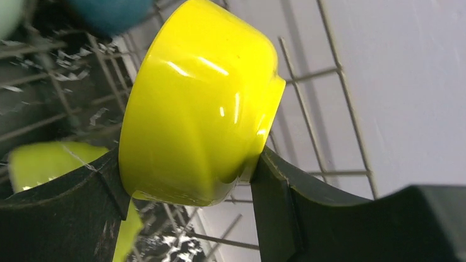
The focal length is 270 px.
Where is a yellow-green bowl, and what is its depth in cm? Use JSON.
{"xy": [41, 161], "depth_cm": 15.2}
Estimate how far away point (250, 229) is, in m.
0.343
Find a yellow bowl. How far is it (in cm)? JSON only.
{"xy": [208, 88], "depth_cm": 10.2}
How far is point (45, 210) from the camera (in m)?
0.061
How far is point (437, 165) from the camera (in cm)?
20.5
